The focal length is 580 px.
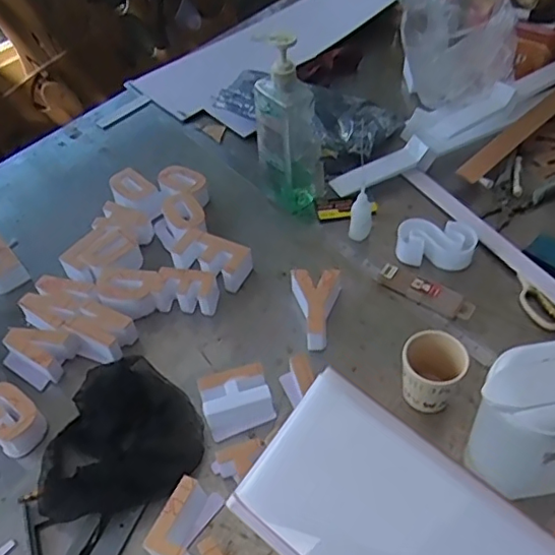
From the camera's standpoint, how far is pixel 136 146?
1.15m

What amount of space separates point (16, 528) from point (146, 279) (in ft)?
1.16

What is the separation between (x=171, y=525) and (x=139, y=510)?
55 mm

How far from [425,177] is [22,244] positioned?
27.12 inches

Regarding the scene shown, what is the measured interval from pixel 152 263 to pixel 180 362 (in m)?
0.23

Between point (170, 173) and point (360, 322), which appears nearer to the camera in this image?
point (360, 322)

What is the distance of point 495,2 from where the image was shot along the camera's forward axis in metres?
1.16

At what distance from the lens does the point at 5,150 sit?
1.84 metres

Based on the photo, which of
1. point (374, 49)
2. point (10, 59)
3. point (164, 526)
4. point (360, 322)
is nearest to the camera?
point (164, 526)

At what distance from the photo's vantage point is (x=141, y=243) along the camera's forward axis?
3.093ft

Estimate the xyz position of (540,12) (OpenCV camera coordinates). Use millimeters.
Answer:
(525, -529, 1167)

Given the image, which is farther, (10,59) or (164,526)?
(10,59)

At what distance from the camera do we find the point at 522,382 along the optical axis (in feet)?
1.77

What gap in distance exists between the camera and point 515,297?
33.08 inches

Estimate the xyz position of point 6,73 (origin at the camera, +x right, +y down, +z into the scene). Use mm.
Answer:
(-836, -629, 1801)

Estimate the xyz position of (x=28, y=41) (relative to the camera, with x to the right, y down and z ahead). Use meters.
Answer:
(-0.780, -0.742, 1.832)

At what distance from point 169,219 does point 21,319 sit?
0.897 ft

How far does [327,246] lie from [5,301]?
50.6cm

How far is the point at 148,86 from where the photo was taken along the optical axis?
1.32 meters

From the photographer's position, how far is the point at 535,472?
592 mm

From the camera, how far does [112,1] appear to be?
2031mm

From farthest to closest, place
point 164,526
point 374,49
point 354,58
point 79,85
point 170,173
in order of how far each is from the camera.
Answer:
point 79,85 → point 374,49 → point 354,58 → point 170,173 → point 164,526
